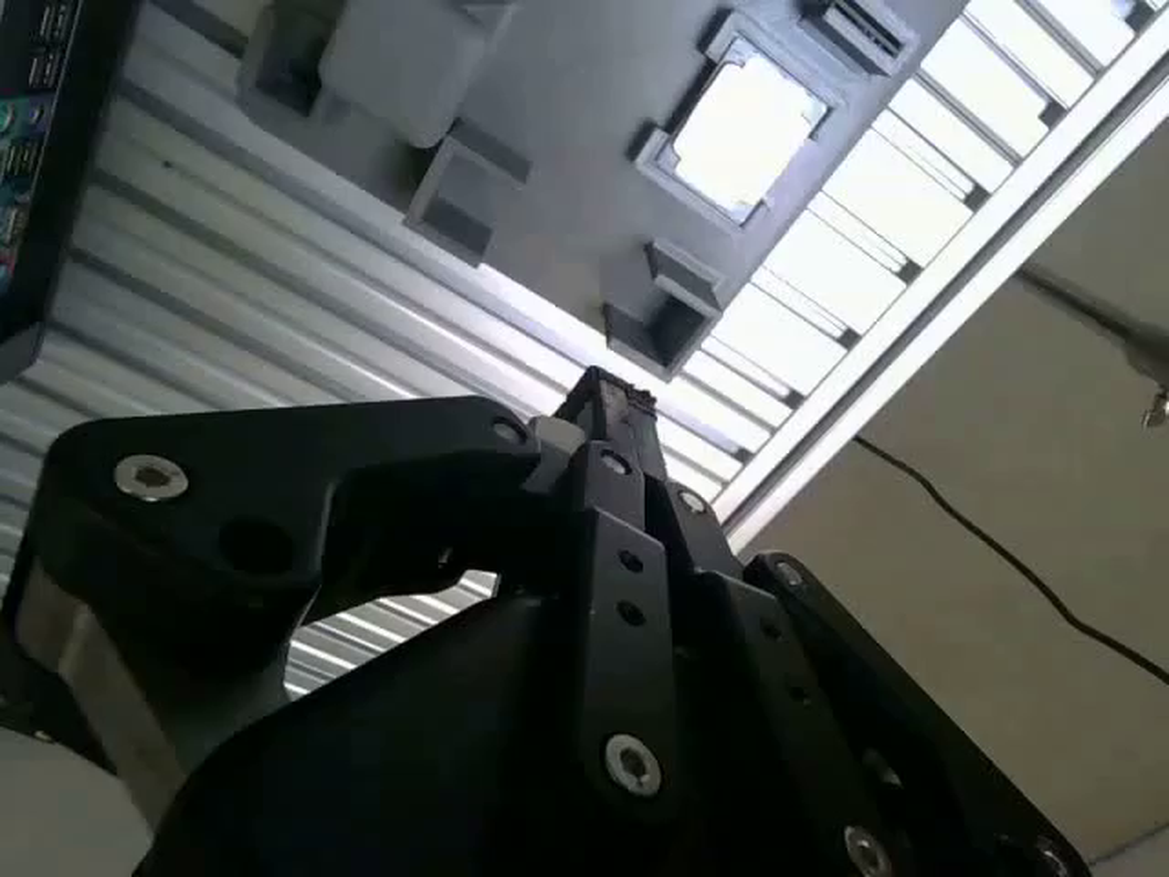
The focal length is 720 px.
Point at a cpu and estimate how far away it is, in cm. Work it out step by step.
Position in the image: (740, 134)
Edges: (696, 100), (789, 162)
Size in pixels = √((789 - 696)² + (162 - 100)²) = 112 px
Physical size ≈ 4.4 cm
Distance from the camera = focal length · physical size / size in pixels = 720 · 4.4 / 112 = 28.3 cm
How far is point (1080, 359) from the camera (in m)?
1.151
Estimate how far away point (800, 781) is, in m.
0.070
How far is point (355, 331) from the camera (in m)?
0.341
